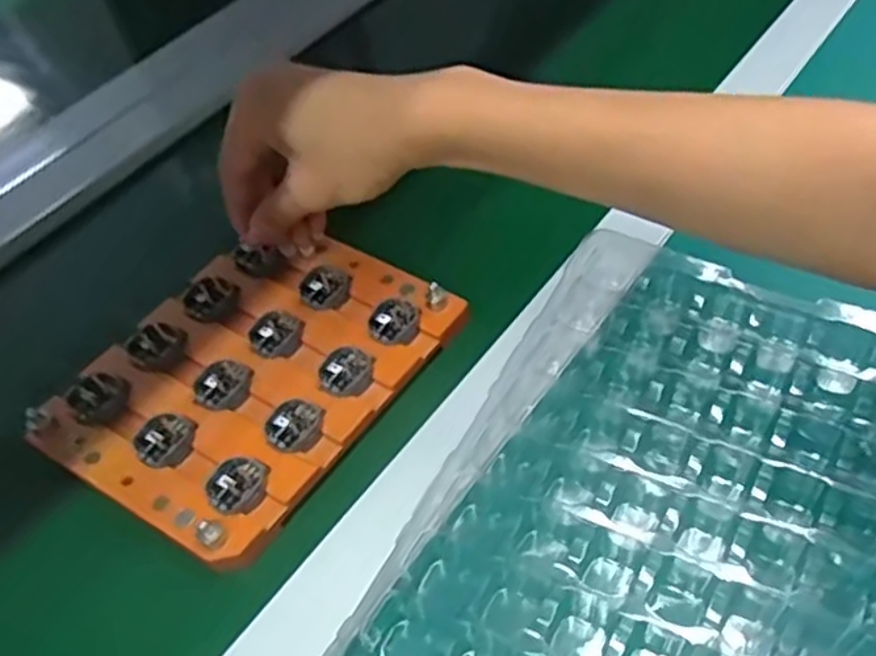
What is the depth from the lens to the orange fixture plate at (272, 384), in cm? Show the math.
Edges: (351, 246), (121, 506)
True size across the view ≈ 18.3 cm
Size in the image = √((351 − 121)² + (506 − 246)²) = 347 px
Focal length ≈ 790 px
Depth = focal length × true size ÷ size in the image = 790 × 18.3 ÷ 347 = 41.7 cm
